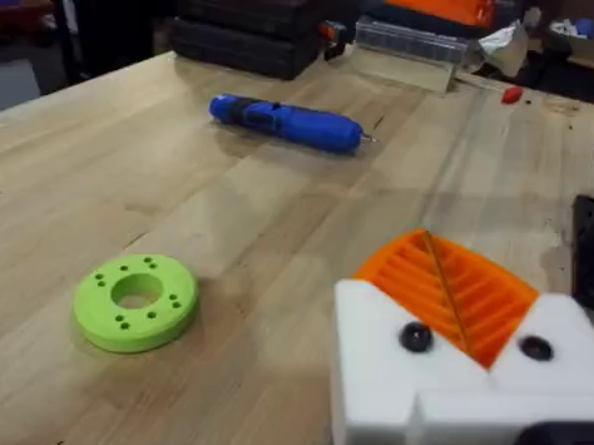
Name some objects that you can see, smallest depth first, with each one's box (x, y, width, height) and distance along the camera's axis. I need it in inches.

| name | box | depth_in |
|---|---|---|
| orange plastic case | [355, 229, 184, 140] | 5.3 |
| green plastic ring | [74, 254, 123, 99] | 12.6 |
| blue electric screwdriver | [209, 94, 164, 60] | 22.5 |
| black tool case | [170, 18, 152, 62] | 30.9 |
| clear plastic box | [356, 16, 121, 48] | 31.5 |
| red plastic cap | [501, 86, 23, 18] | 31.9 |

